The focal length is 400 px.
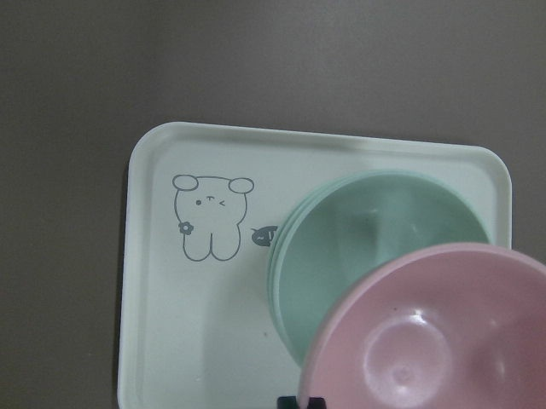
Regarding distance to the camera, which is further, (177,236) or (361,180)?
(177,236)

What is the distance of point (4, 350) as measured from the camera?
26.5 cm

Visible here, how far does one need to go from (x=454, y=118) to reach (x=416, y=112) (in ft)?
0.116

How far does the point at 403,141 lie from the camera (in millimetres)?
318

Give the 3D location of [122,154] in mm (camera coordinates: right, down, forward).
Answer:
(-108, -37, 283)

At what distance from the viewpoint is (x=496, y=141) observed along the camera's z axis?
34.4cm

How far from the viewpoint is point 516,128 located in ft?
1.144

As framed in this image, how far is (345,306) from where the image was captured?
17.5 cm

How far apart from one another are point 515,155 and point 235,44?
10.18 inches

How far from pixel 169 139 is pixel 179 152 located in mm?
11

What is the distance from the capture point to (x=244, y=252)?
29.6cm

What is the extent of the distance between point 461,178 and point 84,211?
297 mm

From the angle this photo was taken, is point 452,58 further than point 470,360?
Yes

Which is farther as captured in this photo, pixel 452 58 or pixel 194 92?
pixel 452 58

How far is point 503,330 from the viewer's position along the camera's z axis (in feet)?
0.670

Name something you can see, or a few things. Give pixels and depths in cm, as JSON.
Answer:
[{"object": "pink bowl", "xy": [435, 332], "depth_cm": 21.7}, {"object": "green bowl", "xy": [366, 230], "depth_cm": 28.5}]

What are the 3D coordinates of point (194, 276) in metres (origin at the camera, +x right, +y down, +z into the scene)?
(-0.058, 0.051, 0.288)

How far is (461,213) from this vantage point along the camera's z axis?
25.9cm
